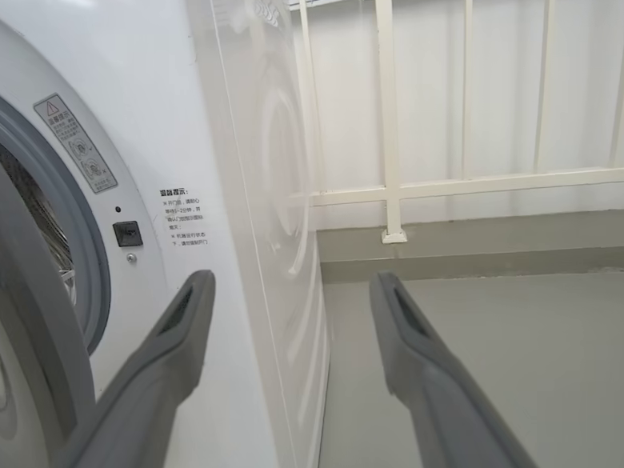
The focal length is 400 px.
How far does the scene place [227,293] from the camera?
312 millimetres

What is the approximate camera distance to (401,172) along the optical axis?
132.7 cm

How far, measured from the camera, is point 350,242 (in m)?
1.316

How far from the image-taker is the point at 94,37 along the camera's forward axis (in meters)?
0.254

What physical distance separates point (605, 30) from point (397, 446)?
3.986 ft

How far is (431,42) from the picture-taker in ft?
3.945

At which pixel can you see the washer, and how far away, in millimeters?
[129, 50], 255 millimeters

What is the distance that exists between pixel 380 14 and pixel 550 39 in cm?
44.6

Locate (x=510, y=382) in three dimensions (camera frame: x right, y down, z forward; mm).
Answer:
(375, 285, 763)

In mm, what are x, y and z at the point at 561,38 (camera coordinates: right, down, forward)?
(688, -542, 1144)

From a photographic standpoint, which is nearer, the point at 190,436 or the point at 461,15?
the point at 190,436

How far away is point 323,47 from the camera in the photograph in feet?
4.019

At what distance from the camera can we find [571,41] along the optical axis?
1.142 meters

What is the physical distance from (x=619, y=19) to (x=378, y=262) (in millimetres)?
917

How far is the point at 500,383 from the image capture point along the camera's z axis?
76.1cm

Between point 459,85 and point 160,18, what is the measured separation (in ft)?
3.807

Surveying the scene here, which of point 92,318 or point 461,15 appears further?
point 461,15

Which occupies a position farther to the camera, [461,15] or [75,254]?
[461,15]
